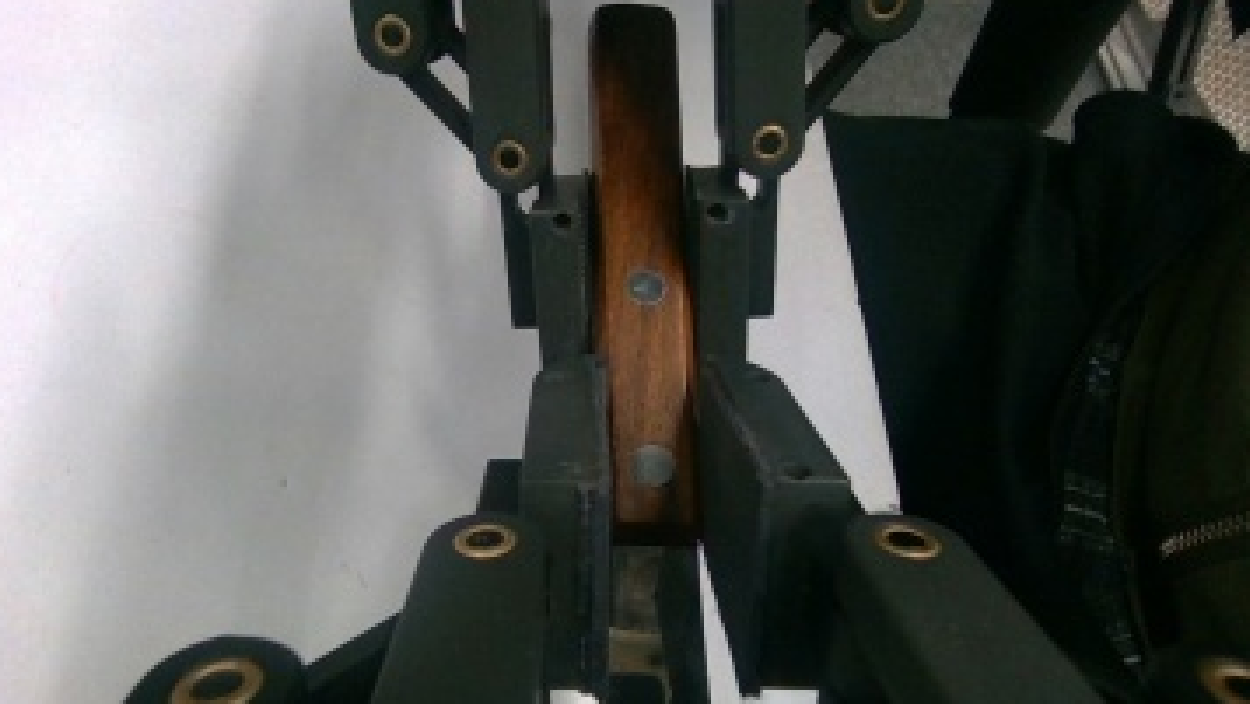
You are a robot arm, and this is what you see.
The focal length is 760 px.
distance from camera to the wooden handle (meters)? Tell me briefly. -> The distance between the lens and the wooden handle is 0.097 m.
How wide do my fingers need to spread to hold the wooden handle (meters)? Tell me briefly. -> The wooden handle is approximately 0.012 m in width.
